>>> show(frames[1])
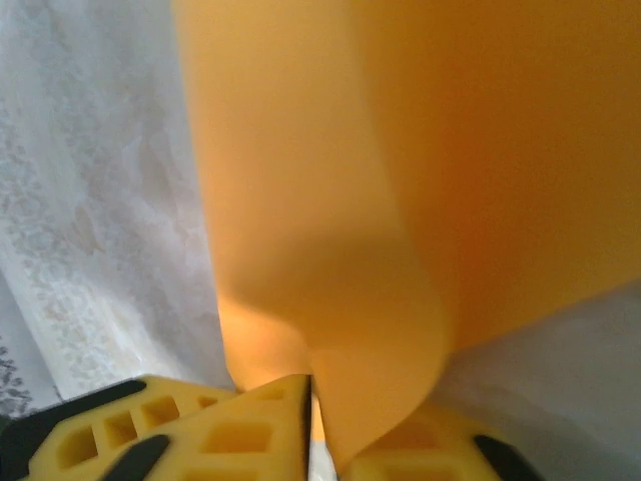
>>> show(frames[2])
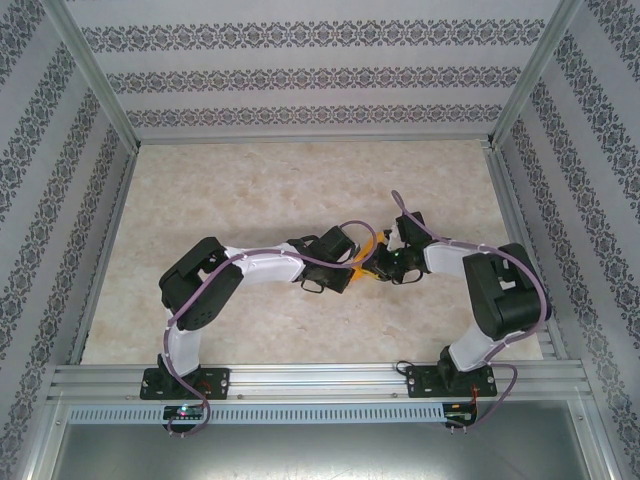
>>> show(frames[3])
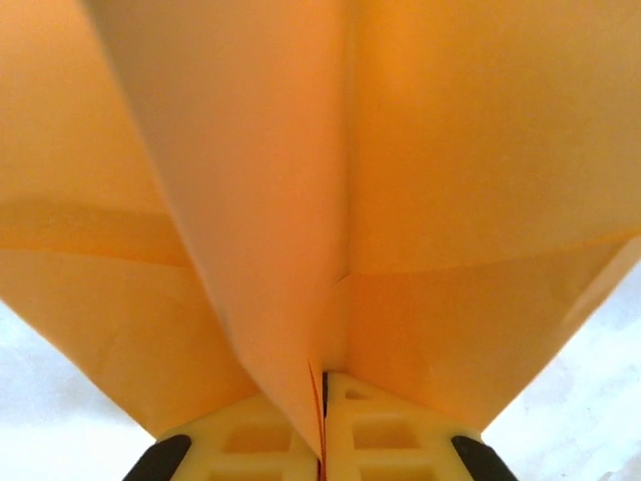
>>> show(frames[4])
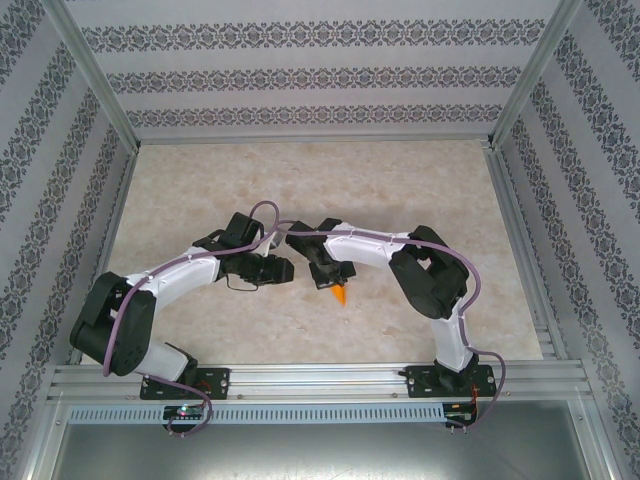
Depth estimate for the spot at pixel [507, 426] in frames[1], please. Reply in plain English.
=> About 2.8 inches from the camera.
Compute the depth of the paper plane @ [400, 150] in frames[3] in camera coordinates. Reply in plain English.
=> That's 3.0 inches.
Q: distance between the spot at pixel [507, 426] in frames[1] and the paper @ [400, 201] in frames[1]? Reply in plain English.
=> Roughly 1.8 inches in a straight line.
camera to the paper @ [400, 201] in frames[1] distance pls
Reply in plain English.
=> Estimated at 2.7 inches.
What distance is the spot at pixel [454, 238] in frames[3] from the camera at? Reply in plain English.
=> Looks like 3.2 inches.
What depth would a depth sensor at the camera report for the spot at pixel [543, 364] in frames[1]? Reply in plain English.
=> Approximately 2.5 inches.
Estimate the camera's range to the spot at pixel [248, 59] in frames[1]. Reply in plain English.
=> About 3.2 inches from the camera.
